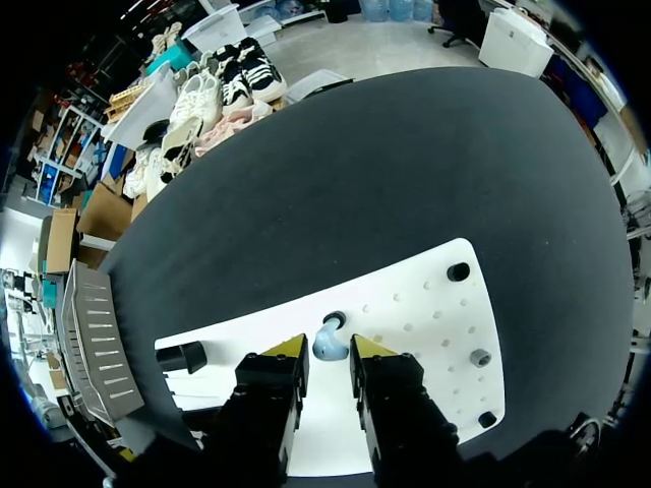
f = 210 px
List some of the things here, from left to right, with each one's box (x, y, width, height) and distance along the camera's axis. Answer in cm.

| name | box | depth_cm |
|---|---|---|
| white perforated board | [155, 239, 350, 237] | 11.8 |
| white sneaker | [193, 71, 29, 63] | 47.5 |
| white storage box | [285, 69, 65, 36] | 107.4 |

